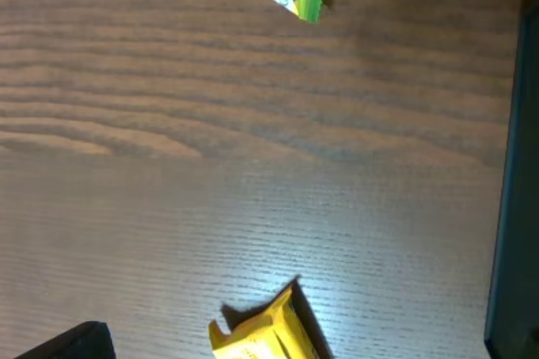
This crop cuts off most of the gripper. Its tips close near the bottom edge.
**Question:** Horizontal and vertical move so the jaws point at the yellow packet at <264, 354>? Round it. Use a full sentence.
**Answer:** To face the yellow packet at <264, 354> head-on, the hand should translate 3 centimetres to the left and 12 centimetres down.

**Question:** Along the approach axis only, how far from the fingertips to the yellow packet at <264, 354>? Round it. Use a full sentence.
**Answer:** The approach-axis offset between the TCP and the yellow packet at <264, 354> is 11 centimetres.

